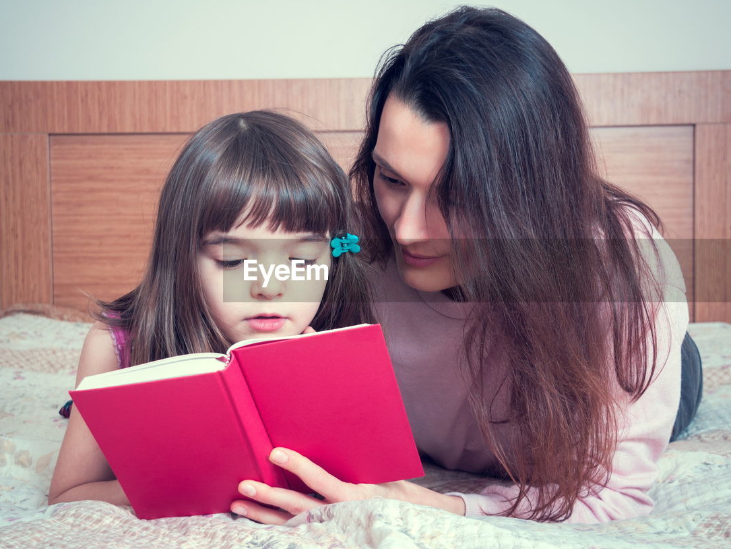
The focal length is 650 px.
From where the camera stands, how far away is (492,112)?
0.81 meters

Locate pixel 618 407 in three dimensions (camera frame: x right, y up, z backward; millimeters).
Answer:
(355, -186, -925)

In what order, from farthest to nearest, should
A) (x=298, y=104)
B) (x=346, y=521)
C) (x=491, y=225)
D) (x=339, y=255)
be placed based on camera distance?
1. (x=298, y=104)
2. (x=339, y=255)
3. (x=491, y=225)
4. (x=346, y=521)

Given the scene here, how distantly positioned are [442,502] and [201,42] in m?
1.87

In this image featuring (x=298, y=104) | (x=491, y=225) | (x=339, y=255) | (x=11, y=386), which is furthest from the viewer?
(x=298, y=104)

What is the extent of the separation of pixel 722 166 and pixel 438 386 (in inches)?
66.3

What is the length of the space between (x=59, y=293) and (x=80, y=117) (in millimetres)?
612

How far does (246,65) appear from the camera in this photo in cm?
223

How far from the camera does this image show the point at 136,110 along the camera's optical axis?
2.19 metres

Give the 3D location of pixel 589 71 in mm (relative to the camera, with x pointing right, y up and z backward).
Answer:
(770, 698, -2252)

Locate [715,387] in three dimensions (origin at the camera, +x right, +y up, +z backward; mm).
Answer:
(801, -258, -1513)

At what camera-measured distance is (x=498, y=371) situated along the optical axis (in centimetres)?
99

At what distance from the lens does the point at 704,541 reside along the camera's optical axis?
0.68 metres

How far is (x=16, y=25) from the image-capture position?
2199 mm

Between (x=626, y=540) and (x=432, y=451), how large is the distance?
47cm

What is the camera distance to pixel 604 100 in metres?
2.21

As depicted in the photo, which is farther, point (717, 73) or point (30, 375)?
point (717, 73)

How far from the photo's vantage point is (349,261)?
3.40 ft

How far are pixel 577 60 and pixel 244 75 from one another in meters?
1.15

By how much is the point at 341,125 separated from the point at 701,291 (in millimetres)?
1367

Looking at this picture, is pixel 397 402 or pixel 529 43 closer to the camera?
pixel 397 402

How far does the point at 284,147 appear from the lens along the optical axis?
0.95 metres

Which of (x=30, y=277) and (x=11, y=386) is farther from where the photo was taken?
(x=30, y=277)
